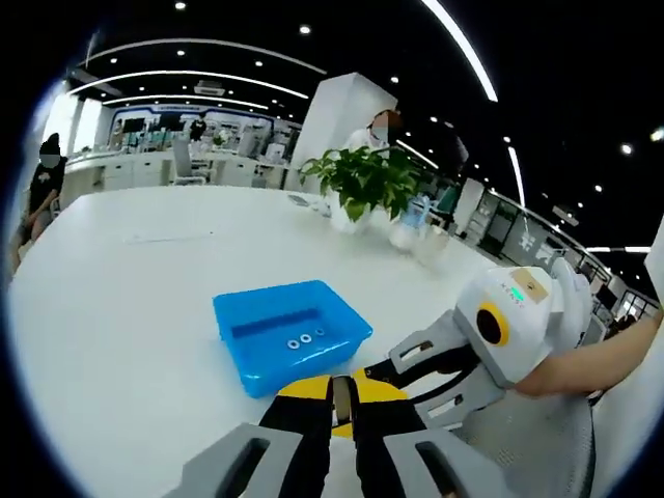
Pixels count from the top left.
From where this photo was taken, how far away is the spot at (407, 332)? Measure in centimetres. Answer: 37.6cm.
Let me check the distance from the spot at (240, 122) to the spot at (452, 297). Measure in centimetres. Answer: 534.0cm.
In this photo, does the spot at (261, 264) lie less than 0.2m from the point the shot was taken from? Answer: No.
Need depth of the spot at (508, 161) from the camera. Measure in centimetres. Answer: 290.1cm.
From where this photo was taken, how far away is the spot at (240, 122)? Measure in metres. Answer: 3.690m.
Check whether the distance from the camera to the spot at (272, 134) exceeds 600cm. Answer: No.
